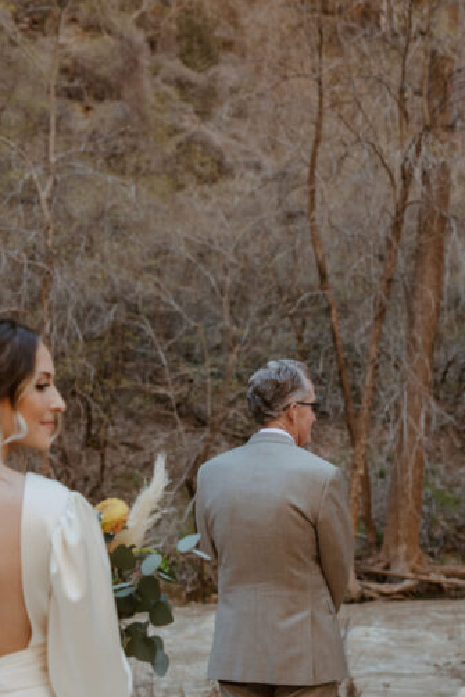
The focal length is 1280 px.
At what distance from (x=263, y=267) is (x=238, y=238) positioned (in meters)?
0.66

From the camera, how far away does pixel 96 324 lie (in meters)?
18.0

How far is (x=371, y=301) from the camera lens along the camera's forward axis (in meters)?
16.6

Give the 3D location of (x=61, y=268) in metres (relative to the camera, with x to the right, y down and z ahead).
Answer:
(-2.14, -1.00, 16.04)

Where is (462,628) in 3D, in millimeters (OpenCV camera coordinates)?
(2456, 2981, 13498)

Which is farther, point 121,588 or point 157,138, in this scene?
point 157,138

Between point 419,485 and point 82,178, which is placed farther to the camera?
point 82,178

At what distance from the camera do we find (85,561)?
2.53 meters

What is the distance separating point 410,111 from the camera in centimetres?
1645

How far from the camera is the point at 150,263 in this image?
19.0 metres

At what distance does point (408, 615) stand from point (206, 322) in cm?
638

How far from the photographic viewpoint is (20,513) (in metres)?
2.56

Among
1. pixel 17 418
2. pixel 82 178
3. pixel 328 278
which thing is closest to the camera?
pixel 17 418

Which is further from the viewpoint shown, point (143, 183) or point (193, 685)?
point (143, 183)

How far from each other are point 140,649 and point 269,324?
1505cm

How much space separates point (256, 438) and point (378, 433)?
1338 cm

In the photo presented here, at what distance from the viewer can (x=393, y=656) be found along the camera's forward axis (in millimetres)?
12134

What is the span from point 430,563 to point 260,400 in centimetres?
1312

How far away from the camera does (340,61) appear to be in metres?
15.4

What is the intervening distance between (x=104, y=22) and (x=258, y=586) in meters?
24.1

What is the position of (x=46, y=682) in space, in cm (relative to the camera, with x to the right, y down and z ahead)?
(-38, 69, 259)

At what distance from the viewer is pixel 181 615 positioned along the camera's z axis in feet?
47.1

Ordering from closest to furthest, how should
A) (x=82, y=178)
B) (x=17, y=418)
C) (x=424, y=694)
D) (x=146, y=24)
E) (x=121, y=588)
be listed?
(x=17, y=418), (x=121, y=588), (x=424, y=694), (x=82, y=178), (x=146, y=24)
